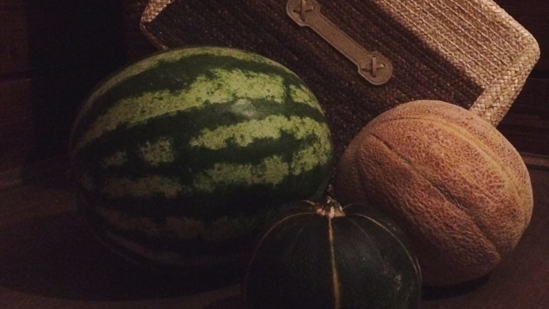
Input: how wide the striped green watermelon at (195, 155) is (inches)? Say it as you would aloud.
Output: eight inches
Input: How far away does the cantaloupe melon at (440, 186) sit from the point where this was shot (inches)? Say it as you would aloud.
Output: forty-one inches
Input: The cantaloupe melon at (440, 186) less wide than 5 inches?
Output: no
